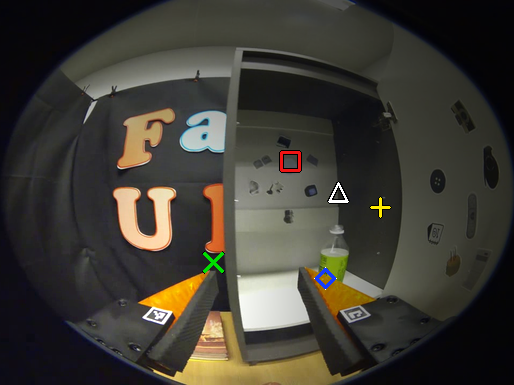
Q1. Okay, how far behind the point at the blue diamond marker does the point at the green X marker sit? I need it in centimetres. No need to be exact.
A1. 50 centimeters.

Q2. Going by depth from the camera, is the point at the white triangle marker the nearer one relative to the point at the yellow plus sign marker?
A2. No.

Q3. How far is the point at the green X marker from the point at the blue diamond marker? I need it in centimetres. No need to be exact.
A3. 60 centimeters.

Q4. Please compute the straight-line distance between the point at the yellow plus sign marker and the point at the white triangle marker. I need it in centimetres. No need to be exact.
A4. 21 centimeters.

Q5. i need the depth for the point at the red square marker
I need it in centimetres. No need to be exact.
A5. 54 centimeters.

